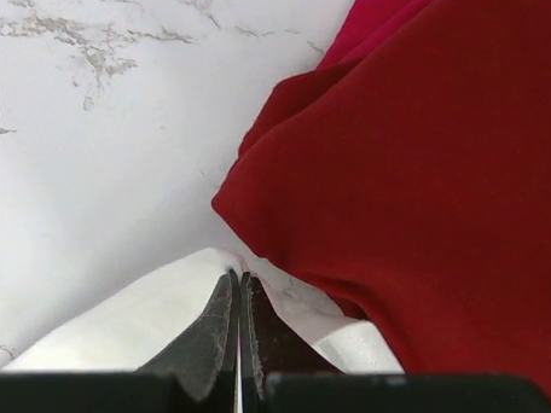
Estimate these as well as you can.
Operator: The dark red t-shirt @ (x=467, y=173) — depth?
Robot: It's roughly 0.152 meters from the lens.
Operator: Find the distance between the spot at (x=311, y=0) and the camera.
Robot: Approximately 0.199 meters.
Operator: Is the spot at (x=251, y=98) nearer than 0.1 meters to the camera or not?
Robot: no
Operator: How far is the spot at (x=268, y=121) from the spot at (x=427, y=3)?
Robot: I'd say 0.068 meters.
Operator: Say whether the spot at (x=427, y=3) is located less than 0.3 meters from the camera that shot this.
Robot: yes
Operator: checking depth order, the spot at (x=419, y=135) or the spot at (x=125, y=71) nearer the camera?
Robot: I'd say the spot at (x=419, y=135).
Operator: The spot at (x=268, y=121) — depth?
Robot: Looks like 0.178 meters.
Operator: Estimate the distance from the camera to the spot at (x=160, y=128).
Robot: I'd say 0.213 meters.
